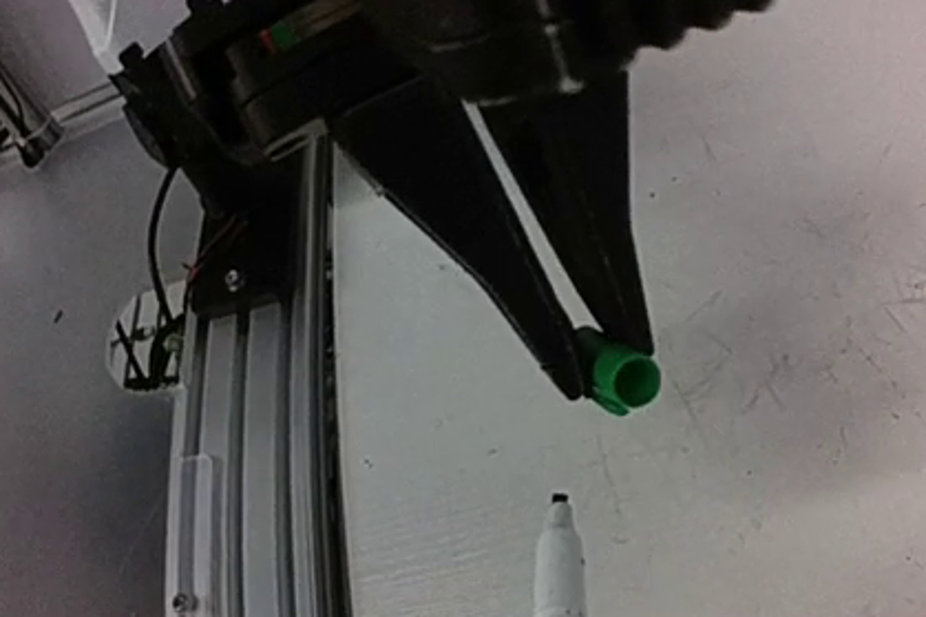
Quick one: the green cap at [624, 372] wider than 4 cm? Yes or no?
No.
hey, quick one: which side does the green cap at [624, 372] need to scoot toward to be centred horizontally in the picture?
Left.
